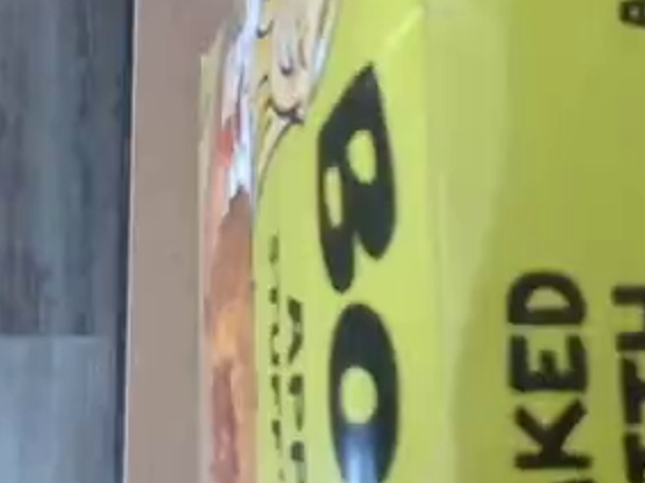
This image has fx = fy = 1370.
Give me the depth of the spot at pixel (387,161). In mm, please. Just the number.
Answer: 130
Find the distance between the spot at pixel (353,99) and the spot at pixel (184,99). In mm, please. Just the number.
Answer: 138
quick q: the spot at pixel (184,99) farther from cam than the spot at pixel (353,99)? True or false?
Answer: true
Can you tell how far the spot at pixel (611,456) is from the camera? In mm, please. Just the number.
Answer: 118
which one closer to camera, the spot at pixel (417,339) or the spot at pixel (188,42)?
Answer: spot at pixel (417,339)
